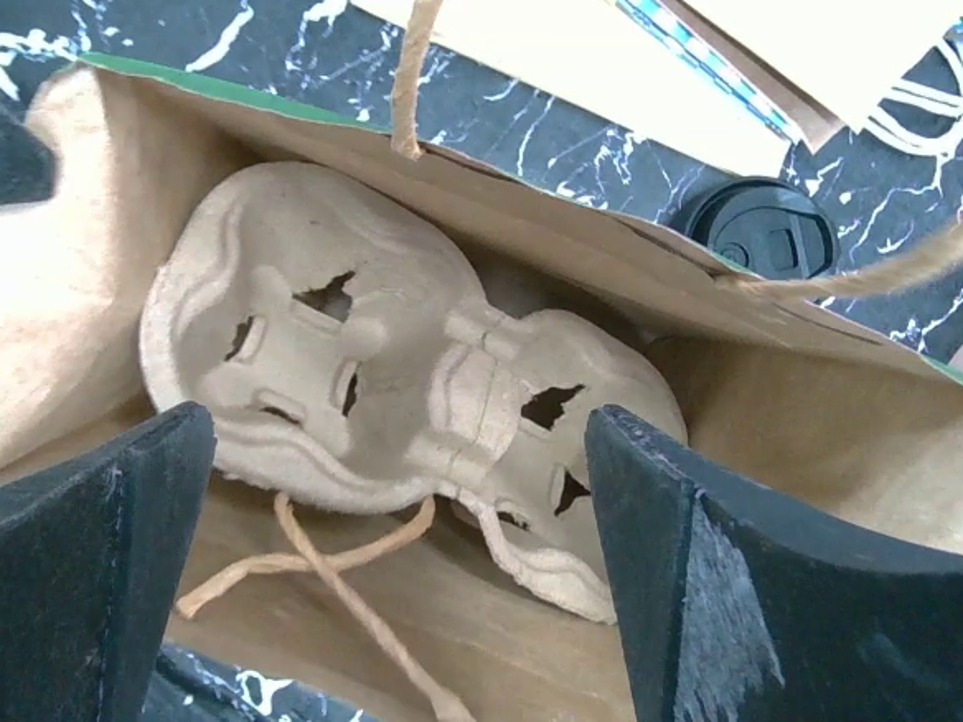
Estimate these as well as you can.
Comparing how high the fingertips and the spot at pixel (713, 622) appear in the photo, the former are higher.
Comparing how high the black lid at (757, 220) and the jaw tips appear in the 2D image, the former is higher.
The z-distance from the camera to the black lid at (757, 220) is 38 centimeters.
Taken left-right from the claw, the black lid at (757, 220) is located 18 centimeters right.
